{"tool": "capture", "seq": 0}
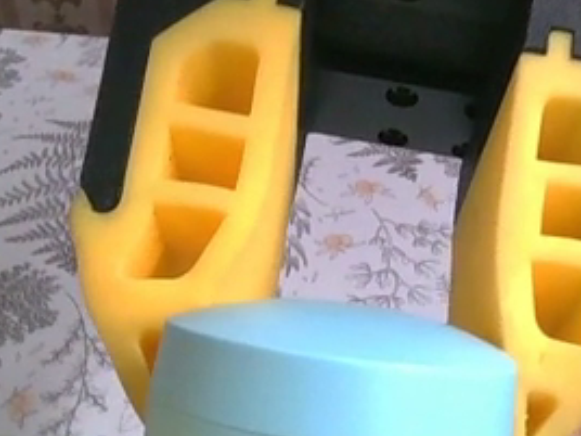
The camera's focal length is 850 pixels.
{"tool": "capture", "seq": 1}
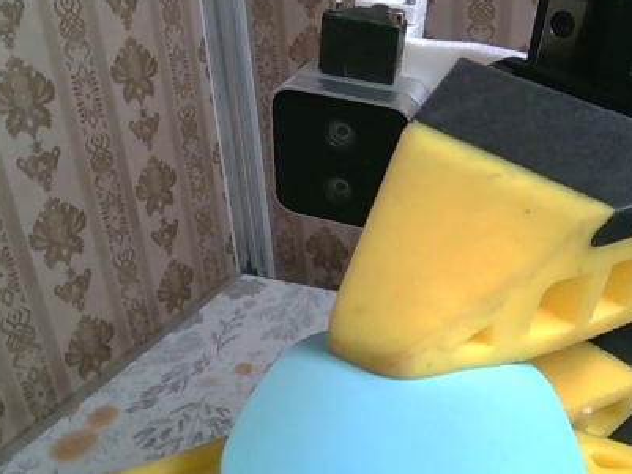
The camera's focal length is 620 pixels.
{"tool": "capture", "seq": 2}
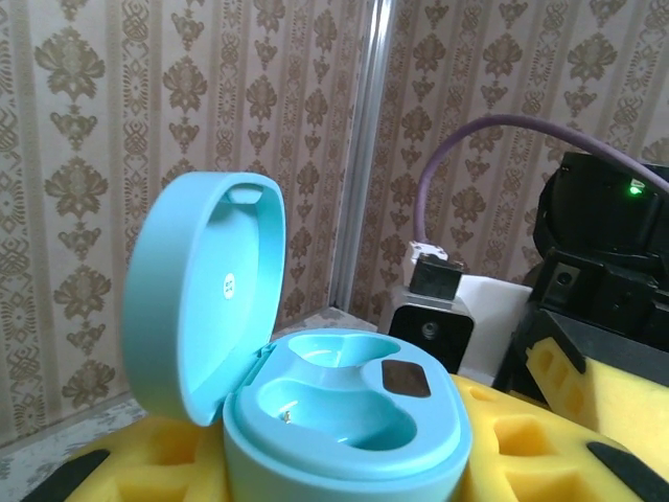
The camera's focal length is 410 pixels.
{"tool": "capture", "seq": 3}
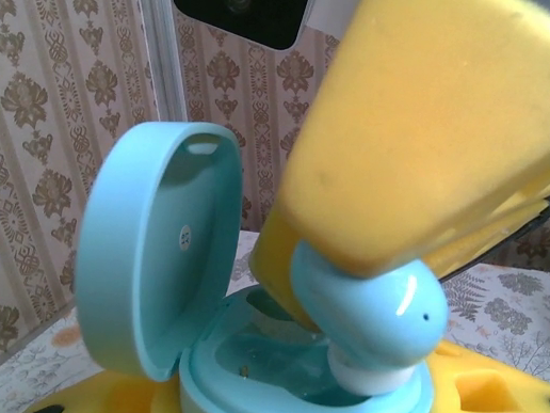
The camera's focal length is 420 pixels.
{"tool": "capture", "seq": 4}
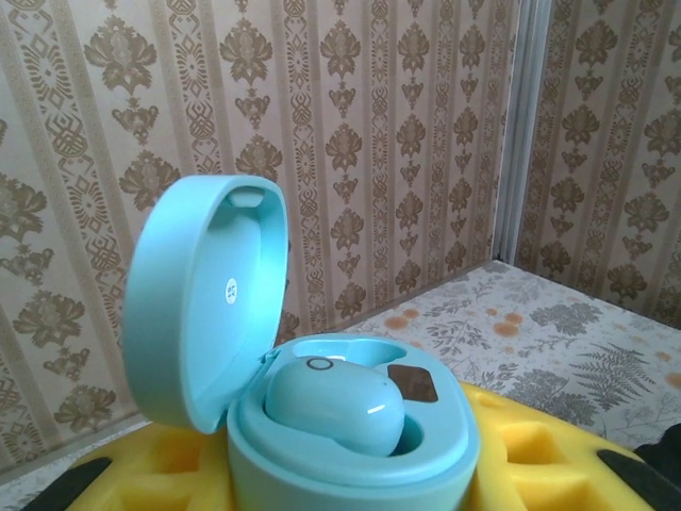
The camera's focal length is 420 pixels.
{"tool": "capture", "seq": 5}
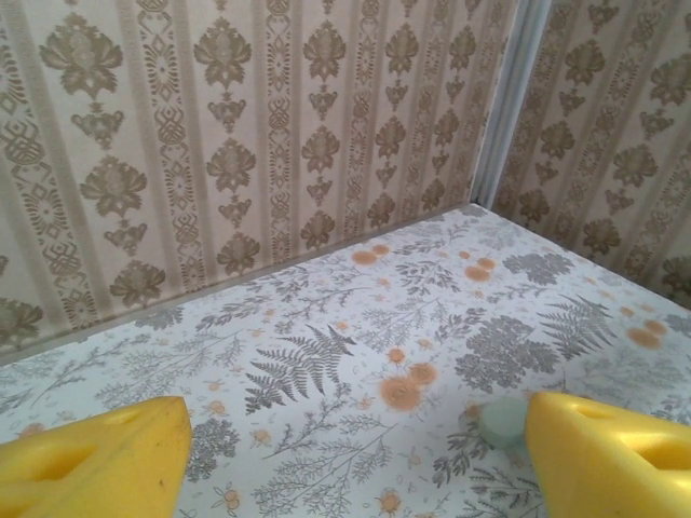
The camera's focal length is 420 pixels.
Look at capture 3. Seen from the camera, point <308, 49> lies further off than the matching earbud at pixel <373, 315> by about 0.65 m.
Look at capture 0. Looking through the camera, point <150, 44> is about 0.12 m away.
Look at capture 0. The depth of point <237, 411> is 0.08 m.
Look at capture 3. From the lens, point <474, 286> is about 0.61 m away.
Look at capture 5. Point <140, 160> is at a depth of 0.48 m.
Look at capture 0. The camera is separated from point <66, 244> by 0.54 m.
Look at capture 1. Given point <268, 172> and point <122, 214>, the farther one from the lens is point <268, 172>.
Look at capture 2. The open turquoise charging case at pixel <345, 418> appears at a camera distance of 0.07 m.
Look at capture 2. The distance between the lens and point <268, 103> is 0.68 m.
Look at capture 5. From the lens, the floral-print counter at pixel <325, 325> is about 0.54 m away.
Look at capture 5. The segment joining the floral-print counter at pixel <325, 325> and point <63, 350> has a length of 0.30 m.
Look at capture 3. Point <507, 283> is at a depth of 0.61 m.
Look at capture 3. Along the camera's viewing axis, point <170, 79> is 0.80 m out.
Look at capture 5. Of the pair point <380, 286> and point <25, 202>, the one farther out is point <380, 286>.
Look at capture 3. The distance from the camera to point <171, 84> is 0.80 m.
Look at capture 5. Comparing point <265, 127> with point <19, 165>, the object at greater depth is point <265, 127>.
